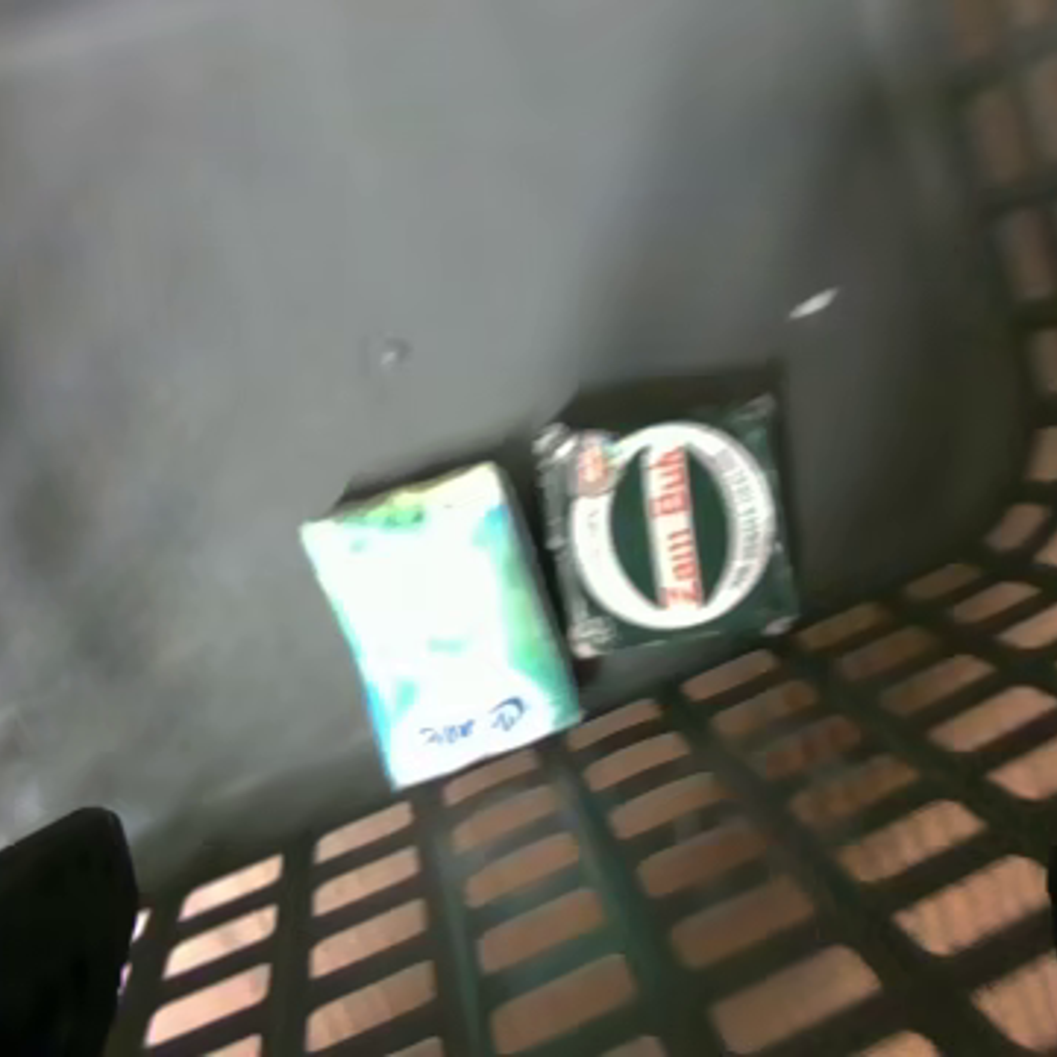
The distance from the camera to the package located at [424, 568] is 24.2cm.
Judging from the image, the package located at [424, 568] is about 7.3cm long.
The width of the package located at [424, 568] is 5.0cm.
